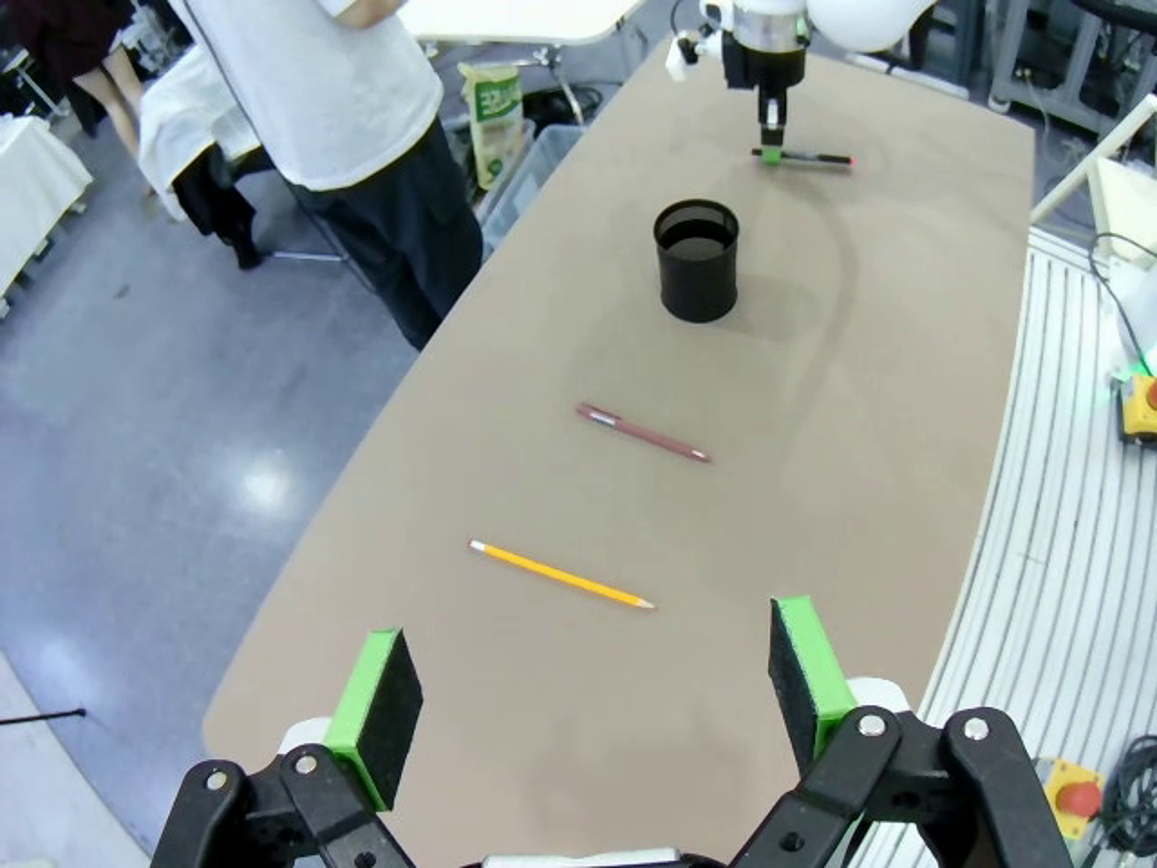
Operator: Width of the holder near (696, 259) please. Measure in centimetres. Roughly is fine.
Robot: 8cm
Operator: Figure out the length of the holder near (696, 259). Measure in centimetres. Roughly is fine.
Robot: Somewhere around 13cm.
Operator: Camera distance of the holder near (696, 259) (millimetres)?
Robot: Close to 586mm.
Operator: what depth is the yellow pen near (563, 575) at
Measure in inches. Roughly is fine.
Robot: I'd say 23in.
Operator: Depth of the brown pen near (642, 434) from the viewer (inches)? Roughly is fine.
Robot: Roughly 25in.
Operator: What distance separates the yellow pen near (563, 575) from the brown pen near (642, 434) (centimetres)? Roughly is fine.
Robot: Roughly 15cm.
